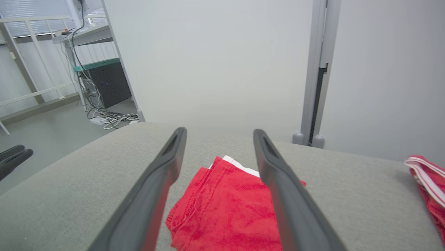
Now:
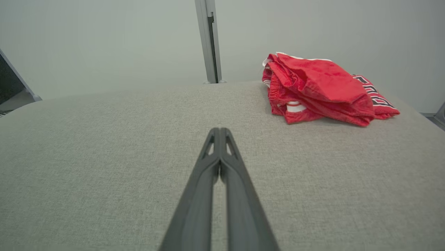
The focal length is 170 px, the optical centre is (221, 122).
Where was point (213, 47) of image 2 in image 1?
[317, 99]
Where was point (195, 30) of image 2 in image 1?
[301, 80]
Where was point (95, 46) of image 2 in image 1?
[198, 81]
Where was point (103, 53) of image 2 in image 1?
[203, 88]
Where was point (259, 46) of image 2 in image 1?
[380, 107]
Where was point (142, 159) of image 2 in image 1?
out of view
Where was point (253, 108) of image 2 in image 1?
[406, 222]
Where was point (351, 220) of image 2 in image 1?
out of view
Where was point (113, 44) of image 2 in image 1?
[214, 82]
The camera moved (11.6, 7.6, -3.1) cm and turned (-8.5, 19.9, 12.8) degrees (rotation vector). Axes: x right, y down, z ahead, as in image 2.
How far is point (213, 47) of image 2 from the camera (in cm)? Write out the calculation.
Same point in image 1: (317, 99)
Lens distortion: small
Without the rotation = (317, 99) rotated by (8.5, -19.9, -12.8) degrees = (243, 64)
Parallax in x = 243 − 213 = 30 px
Pixels from centre = 243 − 221 = 22 px
Depth = (focal length × move right − pixels from centre × move ahead) ÷ parallax = (170 × 11.6 − 22 × (-3.1)) ÷ 30 = (1972 − (-68.2)) ÷ 30 = 2040.2 ÷ 30 = 68.0 cm
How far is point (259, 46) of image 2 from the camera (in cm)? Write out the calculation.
Same point in image 1: (380, 107)
Lens distortion: too large to triangulate
Depth by eye ≈ 64.6 cm
